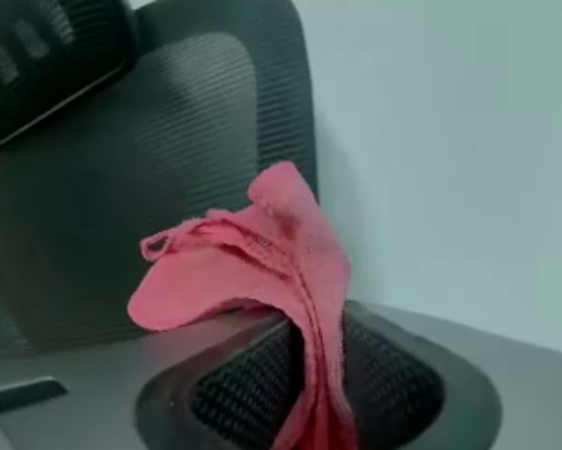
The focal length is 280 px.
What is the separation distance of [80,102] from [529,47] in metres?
0.483

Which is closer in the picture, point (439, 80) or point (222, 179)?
point (222, 179)

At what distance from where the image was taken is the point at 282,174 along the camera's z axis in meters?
0.108

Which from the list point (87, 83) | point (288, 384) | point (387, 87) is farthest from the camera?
point (387, 87)

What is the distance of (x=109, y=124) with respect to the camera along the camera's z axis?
0.573 ft

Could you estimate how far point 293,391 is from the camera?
108 mm

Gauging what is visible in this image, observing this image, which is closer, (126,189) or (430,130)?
(126,189)

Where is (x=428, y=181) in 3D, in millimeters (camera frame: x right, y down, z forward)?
(161, -43, 275)

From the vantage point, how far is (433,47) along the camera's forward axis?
0.231 meters

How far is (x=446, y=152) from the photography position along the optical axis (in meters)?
0.265

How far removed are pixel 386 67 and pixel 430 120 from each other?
77 mm

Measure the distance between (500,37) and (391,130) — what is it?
19.5cm

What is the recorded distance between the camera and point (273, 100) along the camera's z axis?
6.09 inches

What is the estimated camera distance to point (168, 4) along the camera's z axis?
0.524 ft

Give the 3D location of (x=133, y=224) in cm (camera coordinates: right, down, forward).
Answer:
(-10.0, 0.2, 18.5)

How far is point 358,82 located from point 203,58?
0.529 ft

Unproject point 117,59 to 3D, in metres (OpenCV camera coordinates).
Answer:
(-0.096, -0.086, 0.131)

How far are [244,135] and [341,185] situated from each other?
0.140m

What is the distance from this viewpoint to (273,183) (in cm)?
10.8

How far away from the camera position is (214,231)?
0.392 ft

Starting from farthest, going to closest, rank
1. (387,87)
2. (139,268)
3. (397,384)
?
1. (387,87)
2. (139,268)
3. (397,384)

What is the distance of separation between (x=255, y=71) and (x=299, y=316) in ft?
0.451

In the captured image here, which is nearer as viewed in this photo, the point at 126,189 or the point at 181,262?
the point at 181,262
